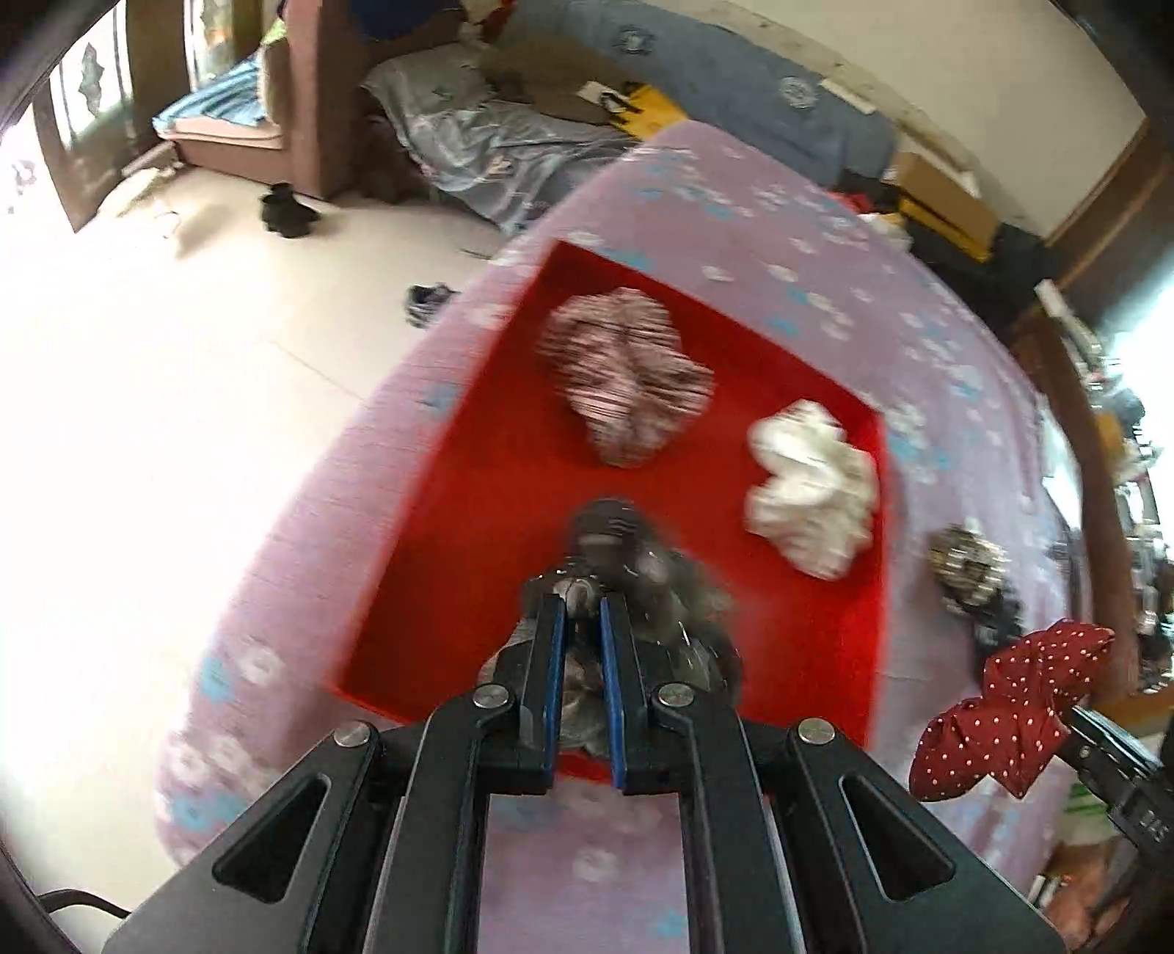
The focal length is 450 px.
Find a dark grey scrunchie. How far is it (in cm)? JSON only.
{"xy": [646, 580], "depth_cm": 12.0}
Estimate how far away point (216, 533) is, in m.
0.81
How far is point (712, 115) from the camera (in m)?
1.04
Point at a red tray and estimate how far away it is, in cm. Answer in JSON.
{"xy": [470, 529], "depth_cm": 18.4}
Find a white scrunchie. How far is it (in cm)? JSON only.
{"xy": [811, 489], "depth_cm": 20.9}
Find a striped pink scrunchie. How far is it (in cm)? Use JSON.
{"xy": [628, 379], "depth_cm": 19.6}
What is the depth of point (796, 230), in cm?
38.8
